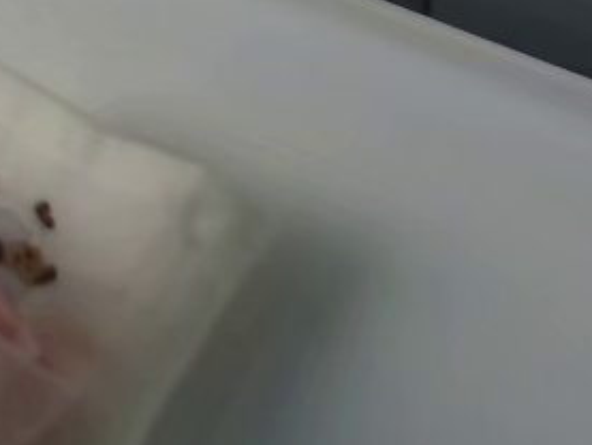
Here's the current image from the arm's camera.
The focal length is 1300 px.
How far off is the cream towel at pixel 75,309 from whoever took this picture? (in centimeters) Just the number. 34.2
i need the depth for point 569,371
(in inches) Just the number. 14.8
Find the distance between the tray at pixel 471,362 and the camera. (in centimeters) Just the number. 37.6
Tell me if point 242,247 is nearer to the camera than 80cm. Yes
